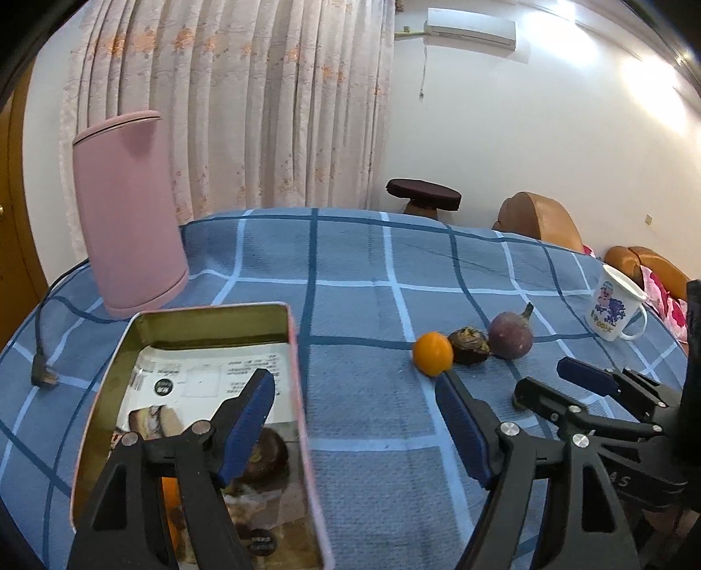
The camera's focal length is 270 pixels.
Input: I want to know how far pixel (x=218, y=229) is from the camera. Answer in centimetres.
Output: It's about 34.9cm away.
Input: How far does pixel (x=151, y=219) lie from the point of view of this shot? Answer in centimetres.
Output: I'd say 22.4cm.
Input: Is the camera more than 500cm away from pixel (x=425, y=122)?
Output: No
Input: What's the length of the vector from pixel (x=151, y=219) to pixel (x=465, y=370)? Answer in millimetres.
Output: Roughly 361mm.
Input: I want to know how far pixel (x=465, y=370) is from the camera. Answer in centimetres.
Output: Approximately 23.4cm.
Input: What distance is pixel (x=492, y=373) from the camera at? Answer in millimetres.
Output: Its depth is about 232mm.
